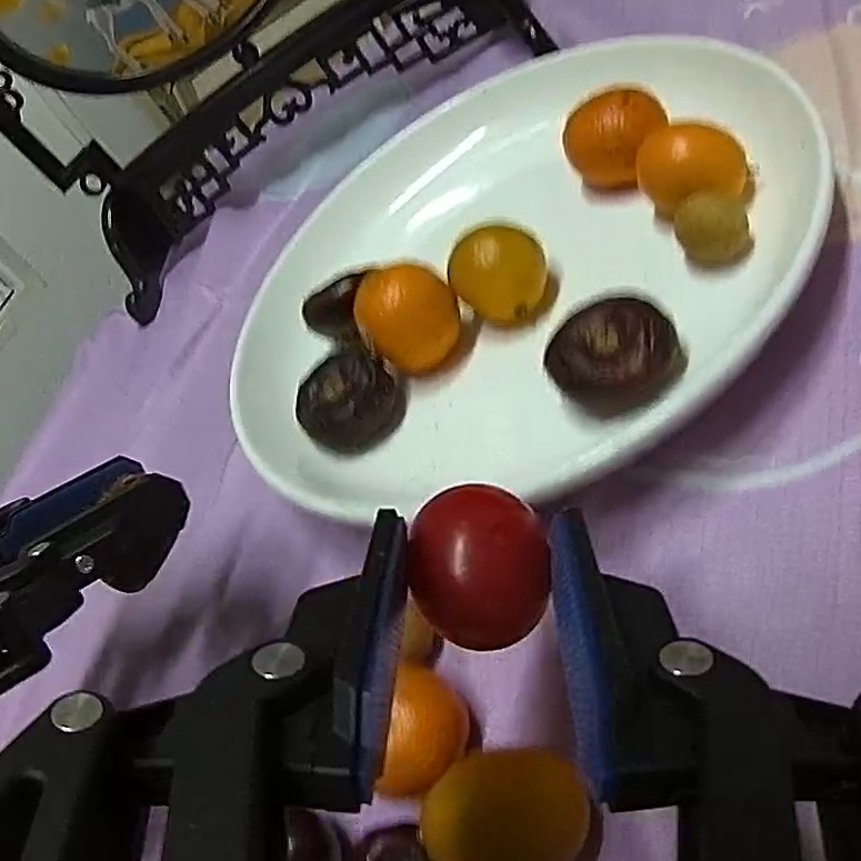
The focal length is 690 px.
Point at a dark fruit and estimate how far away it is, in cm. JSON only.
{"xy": [348, 401], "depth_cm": 24.1}
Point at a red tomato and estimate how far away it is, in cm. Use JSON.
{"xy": [478, 547], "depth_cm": 11.9}
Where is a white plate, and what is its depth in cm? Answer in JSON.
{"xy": [483, 156], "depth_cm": 34.3}
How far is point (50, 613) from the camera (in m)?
0.14
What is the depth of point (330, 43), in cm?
45.8
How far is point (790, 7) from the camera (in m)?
0.32
